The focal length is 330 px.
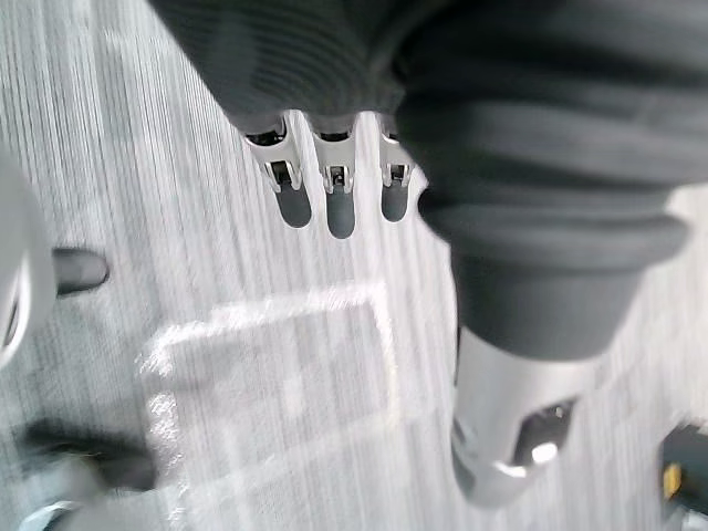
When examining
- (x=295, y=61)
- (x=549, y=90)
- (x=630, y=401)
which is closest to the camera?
(x=549, y=90)

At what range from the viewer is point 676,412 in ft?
4.64

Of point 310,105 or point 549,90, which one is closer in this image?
point 549,90

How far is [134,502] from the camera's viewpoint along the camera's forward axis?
0.48 meters

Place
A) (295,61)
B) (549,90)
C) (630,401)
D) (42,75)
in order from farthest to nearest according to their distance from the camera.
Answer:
1. (630,401)
2. (42,75)
3. (295,61)
4. (549,90)

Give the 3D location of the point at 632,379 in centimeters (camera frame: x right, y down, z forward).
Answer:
(94.8, 38.1, 118.3)

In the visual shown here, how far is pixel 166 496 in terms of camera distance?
0.50 metres

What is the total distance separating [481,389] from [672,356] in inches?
71.59

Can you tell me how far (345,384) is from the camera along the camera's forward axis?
641mm

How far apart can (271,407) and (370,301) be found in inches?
10.27

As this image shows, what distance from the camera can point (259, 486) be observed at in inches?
22.31

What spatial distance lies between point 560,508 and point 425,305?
789 millimetres

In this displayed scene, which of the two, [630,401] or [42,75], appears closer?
[42,75]

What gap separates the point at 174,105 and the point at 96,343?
1.202ft

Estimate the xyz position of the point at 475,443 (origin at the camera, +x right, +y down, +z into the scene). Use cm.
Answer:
(3.0, 4.6, 8.9)

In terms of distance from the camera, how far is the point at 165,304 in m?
0.50

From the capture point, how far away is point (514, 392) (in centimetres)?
7.3

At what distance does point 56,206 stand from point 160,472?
0.41m

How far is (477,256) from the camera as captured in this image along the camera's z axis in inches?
2.55

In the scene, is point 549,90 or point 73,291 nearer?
point 549,90

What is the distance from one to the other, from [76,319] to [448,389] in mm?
692

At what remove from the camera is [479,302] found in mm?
70

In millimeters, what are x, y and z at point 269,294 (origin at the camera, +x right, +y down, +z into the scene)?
(-163, 37, 569)
